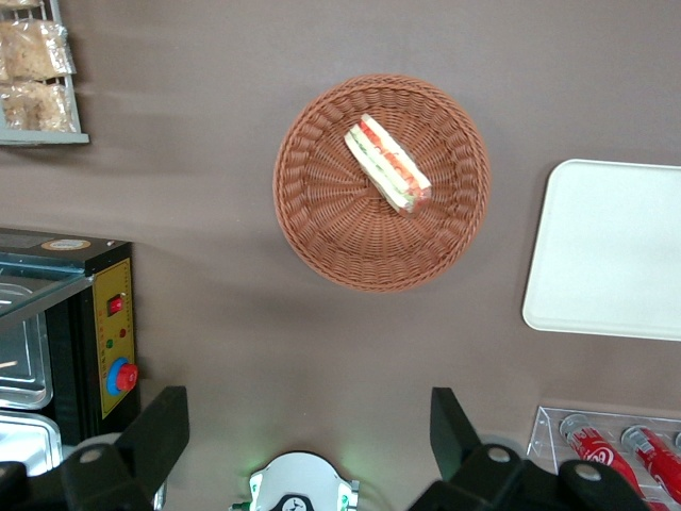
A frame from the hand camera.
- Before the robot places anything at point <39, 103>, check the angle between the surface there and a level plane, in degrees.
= 6
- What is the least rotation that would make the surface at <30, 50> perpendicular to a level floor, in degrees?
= 84
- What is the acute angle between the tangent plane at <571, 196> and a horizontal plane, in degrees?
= 0
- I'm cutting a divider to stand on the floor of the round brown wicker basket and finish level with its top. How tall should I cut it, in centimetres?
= 5
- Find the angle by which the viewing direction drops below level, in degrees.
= 75
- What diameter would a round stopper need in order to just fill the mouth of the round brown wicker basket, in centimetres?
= 28
